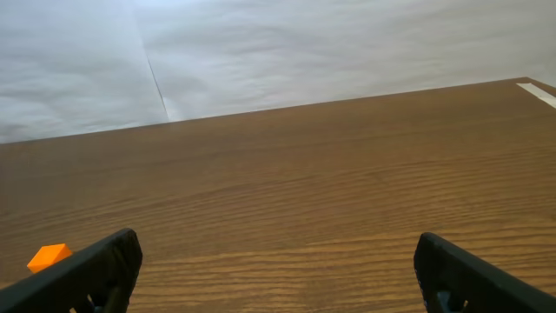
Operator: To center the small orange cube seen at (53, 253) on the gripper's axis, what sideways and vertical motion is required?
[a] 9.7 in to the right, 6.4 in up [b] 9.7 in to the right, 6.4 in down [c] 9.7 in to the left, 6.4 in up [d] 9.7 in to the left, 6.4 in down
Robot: [d] 9.7 in to the left, 6.4 in down
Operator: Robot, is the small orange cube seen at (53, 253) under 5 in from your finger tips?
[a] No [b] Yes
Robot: [a] No
